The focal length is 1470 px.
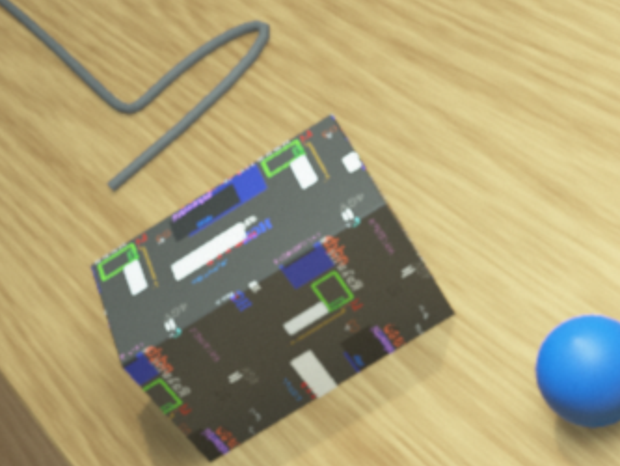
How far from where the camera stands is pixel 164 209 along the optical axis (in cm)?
78.6

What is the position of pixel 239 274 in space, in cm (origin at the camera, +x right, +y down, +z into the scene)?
(-2.9, 1.7, 60.5)

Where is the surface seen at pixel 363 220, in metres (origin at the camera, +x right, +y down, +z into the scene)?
(0.022, -0.005, 0.596)

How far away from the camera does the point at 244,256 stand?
0.61 metres

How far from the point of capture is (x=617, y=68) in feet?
2.29

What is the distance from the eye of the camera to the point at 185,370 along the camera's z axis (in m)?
0.61

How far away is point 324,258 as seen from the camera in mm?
601

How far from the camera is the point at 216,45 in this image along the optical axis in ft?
2.81

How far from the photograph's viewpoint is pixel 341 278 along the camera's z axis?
61.0cm

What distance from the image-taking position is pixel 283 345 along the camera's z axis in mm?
623

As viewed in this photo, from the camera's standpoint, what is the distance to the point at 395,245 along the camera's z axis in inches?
23.96

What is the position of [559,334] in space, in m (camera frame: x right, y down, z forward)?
(0.094, 0.038, 0.556)
